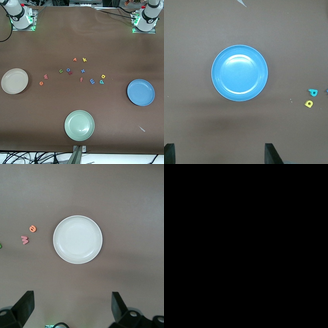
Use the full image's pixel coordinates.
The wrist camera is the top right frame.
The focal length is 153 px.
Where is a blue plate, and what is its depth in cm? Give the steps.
Position in the image: (239, 73)
Opposite edges: (211, 73), (268, 73)
Span in pixels = 268 - 211 = 57 px
Real span: about 19.9 cm
Depth = focal length * real span / span in pixels = 153 * 19.9 / 57 = 53.4 cm
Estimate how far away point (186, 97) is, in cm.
57.1
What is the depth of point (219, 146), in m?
0.600
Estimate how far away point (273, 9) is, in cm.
52.5
